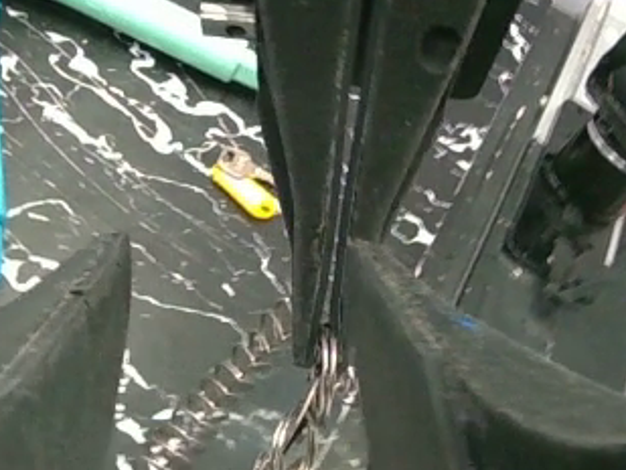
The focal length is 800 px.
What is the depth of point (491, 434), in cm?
7.1
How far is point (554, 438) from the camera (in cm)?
5.7
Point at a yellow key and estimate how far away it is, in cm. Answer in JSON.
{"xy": [250, 193], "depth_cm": 49.8}
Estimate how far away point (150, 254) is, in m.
0.453
